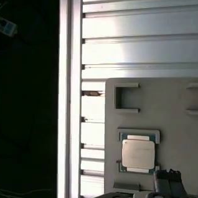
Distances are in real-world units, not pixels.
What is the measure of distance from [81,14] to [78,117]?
15.5 cm

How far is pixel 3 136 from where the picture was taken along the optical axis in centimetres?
125.5

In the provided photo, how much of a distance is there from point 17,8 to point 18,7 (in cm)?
1.2

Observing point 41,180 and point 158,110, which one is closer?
point 158,110

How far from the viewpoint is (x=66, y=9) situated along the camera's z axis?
369 millimetres

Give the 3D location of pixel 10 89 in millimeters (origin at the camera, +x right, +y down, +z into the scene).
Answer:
(-466, -50, 1253)

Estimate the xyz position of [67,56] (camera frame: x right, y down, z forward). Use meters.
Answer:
(-0.048, -0.064, 0.371)

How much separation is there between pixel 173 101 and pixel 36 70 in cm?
98.4

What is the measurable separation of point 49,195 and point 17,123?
0.386 m

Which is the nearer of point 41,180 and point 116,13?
point 116,13

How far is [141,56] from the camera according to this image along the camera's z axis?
35.4 centimetres

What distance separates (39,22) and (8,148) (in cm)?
66.9

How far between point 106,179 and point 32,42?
1.019m

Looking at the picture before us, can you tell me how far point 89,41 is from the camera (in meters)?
0.369

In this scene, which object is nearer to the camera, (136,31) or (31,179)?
(136,31)

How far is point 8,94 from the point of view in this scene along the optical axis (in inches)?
49.38

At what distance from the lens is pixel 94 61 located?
14.45 inches

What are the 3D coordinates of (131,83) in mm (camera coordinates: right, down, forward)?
(42, -21, 330)

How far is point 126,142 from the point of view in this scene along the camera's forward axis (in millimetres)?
343

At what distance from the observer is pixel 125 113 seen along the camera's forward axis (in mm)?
352

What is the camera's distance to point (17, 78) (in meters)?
1.245
